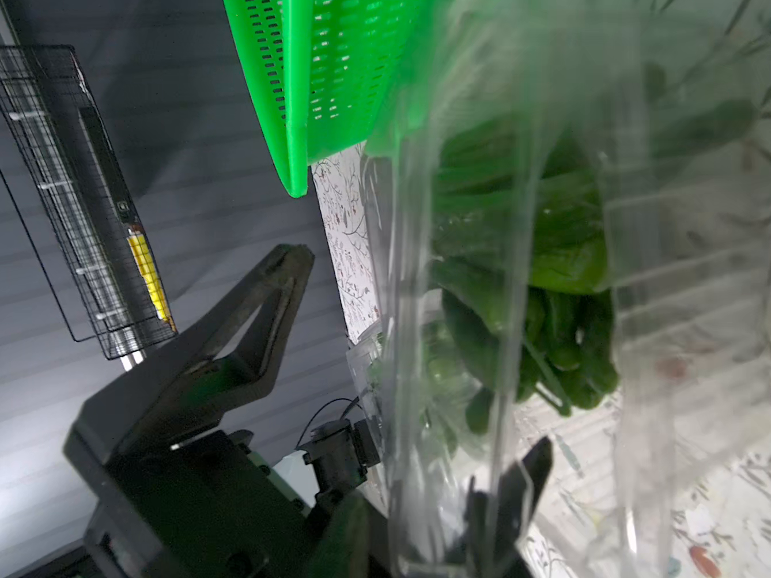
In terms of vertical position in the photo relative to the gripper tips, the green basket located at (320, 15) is further up.
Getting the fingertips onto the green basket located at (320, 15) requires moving 0.044 metres to the left, 0.113 metres up and 0.135 metres forward.
